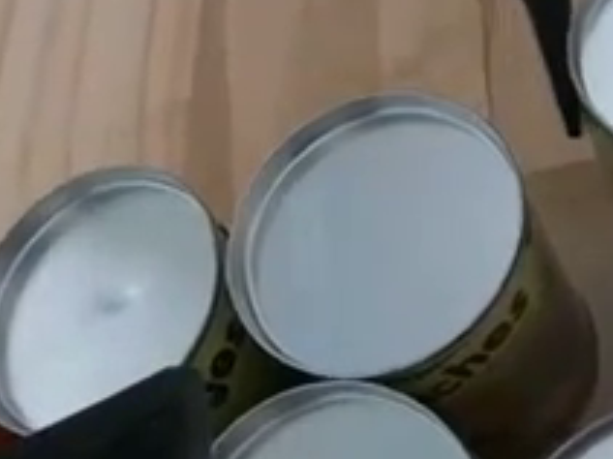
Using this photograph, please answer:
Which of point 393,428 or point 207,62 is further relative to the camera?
point 207,62

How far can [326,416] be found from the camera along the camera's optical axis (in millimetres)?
189

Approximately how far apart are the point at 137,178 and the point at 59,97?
0.860 feet

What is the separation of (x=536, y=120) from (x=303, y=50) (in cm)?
11.8

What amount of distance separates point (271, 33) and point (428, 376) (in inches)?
11.03

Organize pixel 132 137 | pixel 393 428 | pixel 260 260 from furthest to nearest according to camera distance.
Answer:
pixel 132 137 > pixel 260 260 > pixel 393 428

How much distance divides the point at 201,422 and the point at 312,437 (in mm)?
88

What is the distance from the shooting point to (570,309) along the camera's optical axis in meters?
0.231

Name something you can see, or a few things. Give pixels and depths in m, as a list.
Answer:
- cans (384, 254): 0.200 m

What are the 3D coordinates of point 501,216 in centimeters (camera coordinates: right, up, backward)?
(4.0, 0.3, -19.1)

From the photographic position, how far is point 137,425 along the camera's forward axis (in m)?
0.089

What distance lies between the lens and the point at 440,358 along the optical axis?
7.30 inches

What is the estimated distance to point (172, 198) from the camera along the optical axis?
22.8 centimetres

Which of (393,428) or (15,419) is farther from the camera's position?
(15,419)

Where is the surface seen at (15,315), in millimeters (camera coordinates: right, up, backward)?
(-66, -20, -235)

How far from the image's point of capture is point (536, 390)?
225mm

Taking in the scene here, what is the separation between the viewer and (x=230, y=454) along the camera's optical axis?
0.196 metres

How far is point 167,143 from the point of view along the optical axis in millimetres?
435
